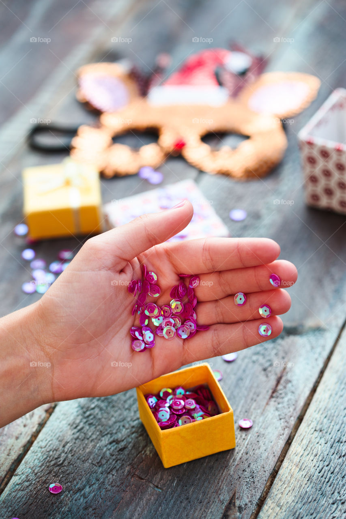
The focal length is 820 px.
[request] Does the gap between the lens and the yellow box at pixel (x=195, y=431) exceed 42 centimetres?
[reply] yes
[request] Does the gap between the lens and the spot at pixel (x=165, y=367) exceed 40 centimetres?
[reply] yes
[request] Does the gap between the lens and the spot at pixel (x=44, y=441) exceed 100 centimetres?
[reply] no
[request] Does the gap between the lens and the spot at pixel (x=259, y=285) exceed 140 centimetres?
[reply] no
[request] Does the gap between the lens and the spot at pixel (x=5, y=185) exceed 160 centimetres?
[reply] no
